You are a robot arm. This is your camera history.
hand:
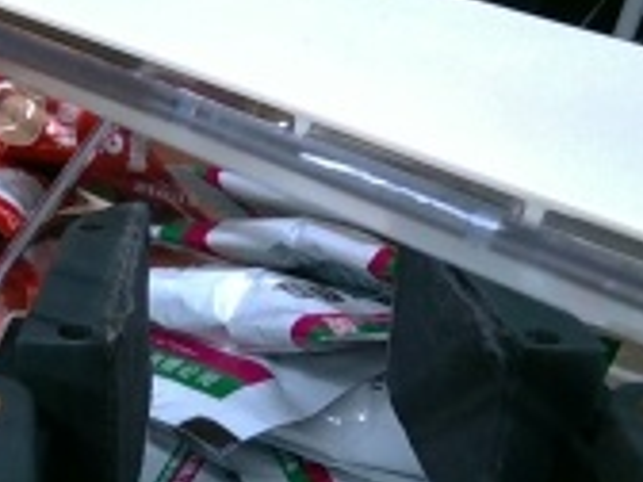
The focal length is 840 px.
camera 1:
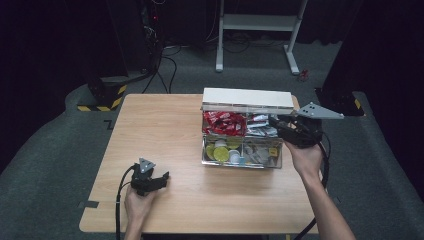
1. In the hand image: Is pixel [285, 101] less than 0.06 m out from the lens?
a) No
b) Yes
a
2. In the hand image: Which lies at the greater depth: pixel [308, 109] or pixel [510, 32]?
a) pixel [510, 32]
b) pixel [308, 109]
a
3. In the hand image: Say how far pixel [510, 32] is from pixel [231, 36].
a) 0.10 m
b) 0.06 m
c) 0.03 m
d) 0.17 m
b
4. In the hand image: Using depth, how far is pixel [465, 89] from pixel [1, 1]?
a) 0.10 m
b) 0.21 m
a
